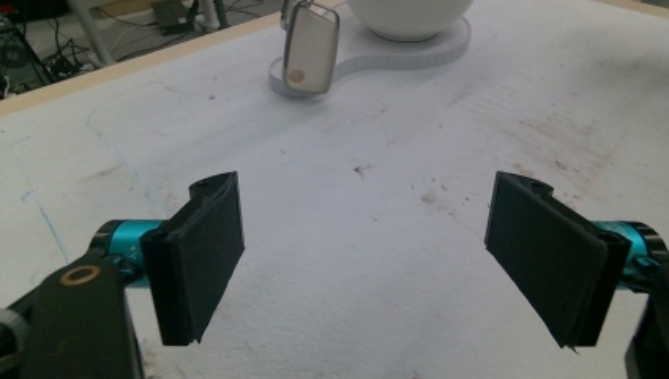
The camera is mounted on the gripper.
At what distance from the camera does the surface at (575, 150) appear? (in mm) Answer: 260
Checking: how far is the surface at (74, 68) from my camera right now? (in mm) Answer: 1545
Is the surface at (399, 101) more distant from the camera than 400 mm? Answer: no
Camera-wise, the surface at (221, 237) or the surface at (461, 280), which is closer? Answer: surface at (221, 237)
Please compute the straight-line distance between the surface at (221, 237) and the surface at (461, 280). (in mm) Answer: 141
Find the depth of the surface at (232, 220). (in mm) Answer: 97
What's the distance from my viewpoint to the surface at (149, 149)? (in mm) Answer: 258
How distant is the surface at (399, 101) from the surface at (149, 149)? (in mm) Answer: 210
